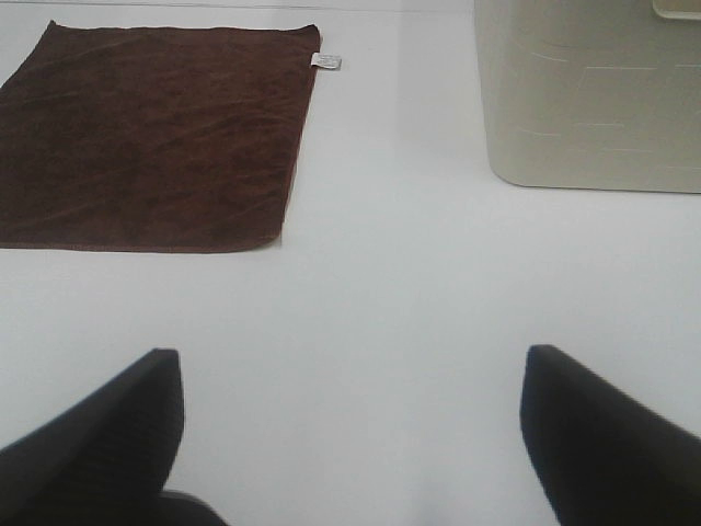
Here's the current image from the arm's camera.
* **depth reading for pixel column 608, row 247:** 0.438 metres
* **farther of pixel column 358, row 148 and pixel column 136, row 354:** pixel column 358, row 148
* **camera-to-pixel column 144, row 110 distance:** 0.552 metres
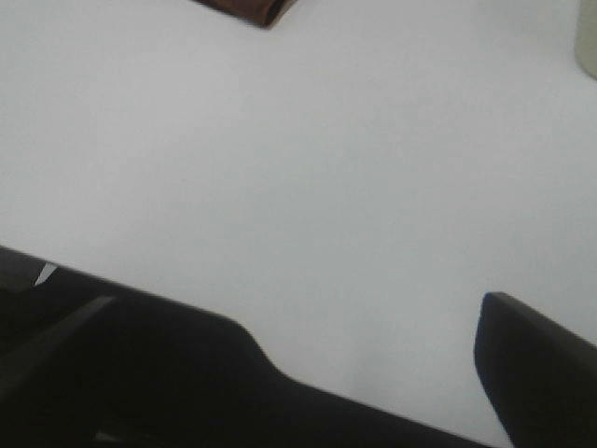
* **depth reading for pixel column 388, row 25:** 0.429 metres
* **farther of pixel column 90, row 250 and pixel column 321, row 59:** pixel column 321, row 59
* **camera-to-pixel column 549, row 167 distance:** 0.361 metres
